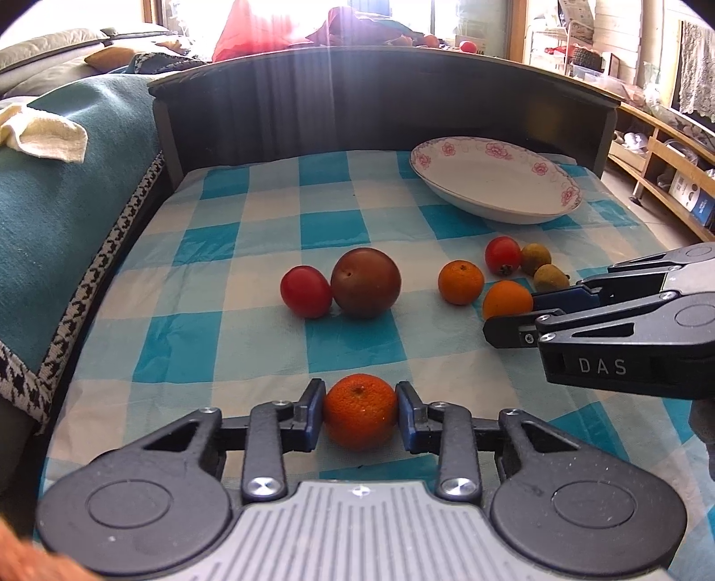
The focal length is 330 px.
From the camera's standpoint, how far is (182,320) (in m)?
0.203

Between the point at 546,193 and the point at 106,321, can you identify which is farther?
the point at 546,193

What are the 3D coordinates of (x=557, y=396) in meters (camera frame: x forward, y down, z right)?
(0.164, 0.050, 0.115)

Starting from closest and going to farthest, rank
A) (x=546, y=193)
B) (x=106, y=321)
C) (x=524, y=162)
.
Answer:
(x=106, y=321)
(x=546, y=193)
(x=524, y=162)

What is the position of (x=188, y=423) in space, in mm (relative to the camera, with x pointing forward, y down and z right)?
(83, 33, -49)

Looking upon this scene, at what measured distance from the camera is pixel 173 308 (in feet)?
0.688

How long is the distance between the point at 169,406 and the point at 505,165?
405 millimetres

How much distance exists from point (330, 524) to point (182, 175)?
429 mm

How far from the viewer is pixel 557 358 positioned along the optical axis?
0.386 ft

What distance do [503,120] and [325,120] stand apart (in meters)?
0.227

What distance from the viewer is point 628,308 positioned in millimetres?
100

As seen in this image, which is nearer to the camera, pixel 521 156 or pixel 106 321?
pixel 106 321

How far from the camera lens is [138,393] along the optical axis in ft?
0.523

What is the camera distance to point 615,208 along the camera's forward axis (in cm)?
30.9

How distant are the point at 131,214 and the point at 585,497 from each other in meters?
0.376

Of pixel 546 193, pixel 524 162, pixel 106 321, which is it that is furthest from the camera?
pixel 524 162

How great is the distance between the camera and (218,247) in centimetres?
25.9

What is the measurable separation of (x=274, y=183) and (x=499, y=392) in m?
0.297

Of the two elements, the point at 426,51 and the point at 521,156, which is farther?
the point at 521,156

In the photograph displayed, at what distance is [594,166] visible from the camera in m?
0.402

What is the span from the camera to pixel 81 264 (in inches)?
7.43

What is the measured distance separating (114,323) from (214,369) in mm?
100

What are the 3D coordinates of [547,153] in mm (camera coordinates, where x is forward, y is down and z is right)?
(387, -227, 272)
